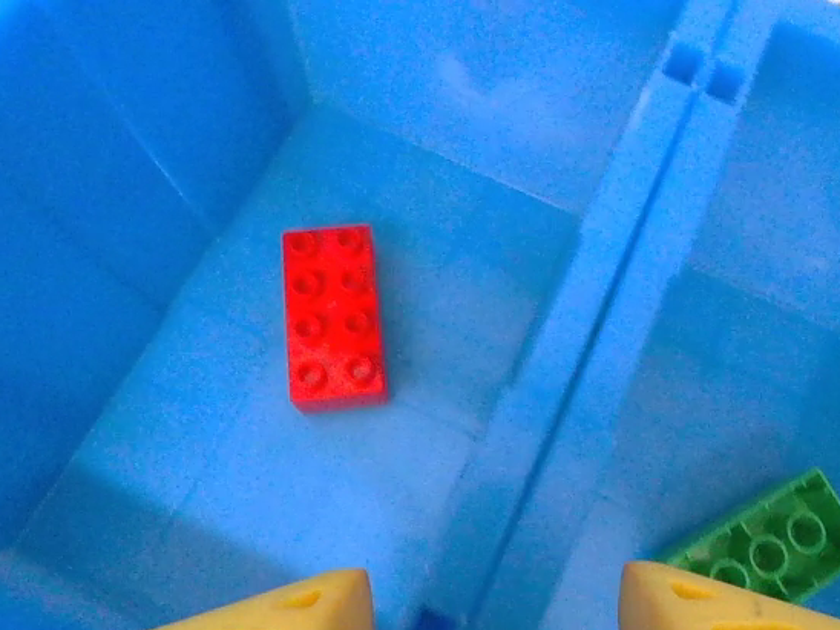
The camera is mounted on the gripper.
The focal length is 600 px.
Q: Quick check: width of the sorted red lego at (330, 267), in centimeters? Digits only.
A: 3.1
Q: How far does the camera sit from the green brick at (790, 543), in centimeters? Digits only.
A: 19.7
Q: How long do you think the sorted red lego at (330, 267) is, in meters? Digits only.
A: 0.065
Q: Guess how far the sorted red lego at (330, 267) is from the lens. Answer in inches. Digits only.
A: 8.3
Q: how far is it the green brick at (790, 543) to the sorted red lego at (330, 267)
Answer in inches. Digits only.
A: 7.2
